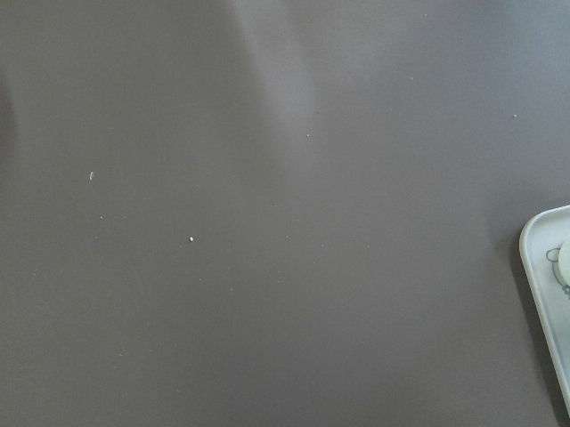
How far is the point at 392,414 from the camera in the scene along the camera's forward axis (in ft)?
1.145

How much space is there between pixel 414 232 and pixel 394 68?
15.6cm

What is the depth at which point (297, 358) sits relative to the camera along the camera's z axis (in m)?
0.348

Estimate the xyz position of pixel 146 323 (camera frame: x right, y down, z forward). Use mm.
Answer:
(-114, 88, 340)

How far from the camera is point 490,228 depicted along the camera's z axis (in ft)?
1.246

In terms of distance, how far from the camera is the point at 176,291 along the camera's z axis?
0.346m

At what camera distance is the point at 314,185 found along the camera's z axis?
369 mm

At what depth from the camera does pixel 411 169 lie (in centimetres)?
38.0

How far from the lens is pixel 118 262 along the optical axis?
34.5 cm

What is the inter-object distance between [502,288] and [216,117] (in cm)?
29.9

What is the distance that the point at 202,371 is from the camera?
339 mm

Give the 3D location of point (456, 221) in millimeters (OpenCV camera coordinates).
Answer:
(156, 5, 377)

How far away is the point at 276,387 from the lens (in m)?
0.343

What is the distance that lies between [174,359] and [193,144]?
18.3 centimetres

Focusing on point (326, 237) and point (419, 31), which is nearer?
point (326, 237)

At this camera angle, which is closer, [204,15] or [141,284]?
[141,284]

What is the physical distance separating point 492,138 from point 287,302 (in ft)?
0.811

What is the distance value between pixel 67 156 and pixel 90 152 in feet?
0.063

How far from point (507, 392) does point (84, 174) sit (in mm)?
411

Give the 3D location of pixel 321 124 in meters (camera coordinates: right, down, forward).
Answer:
(0.033, -0.084, 0.378)
